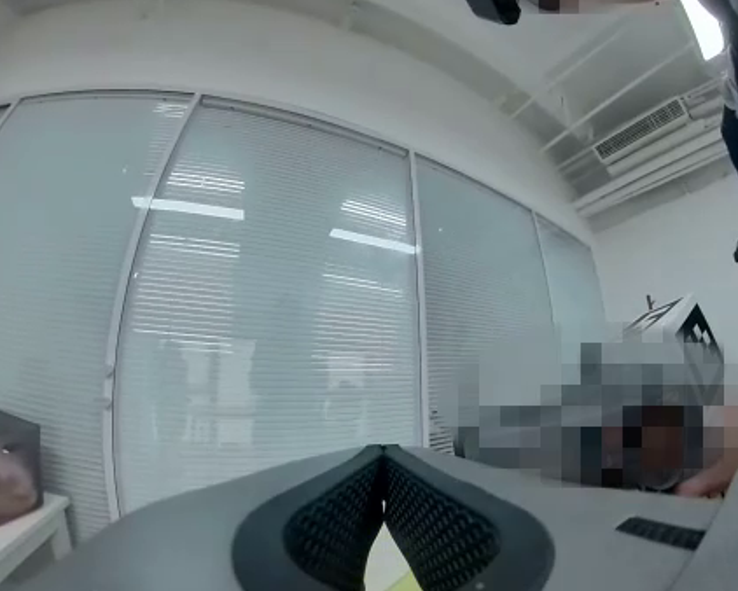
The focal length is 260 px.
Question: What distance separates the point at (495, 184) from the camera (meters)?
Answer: Roughly 1.661 meters.

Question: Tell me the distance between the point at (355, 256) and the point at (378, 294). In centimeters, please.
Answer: Roughly 18.4 centimeters.

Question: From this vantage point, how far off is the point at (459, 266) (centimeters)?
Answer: Roughly 129.4 centimeters.

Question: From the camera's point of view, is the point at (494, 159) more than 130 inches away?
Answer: No.

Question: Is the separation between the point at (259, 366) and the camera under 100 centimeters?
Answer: Yes.

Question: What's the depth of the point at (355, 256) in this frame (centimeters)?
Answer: Roughly 107.9 centimeters.

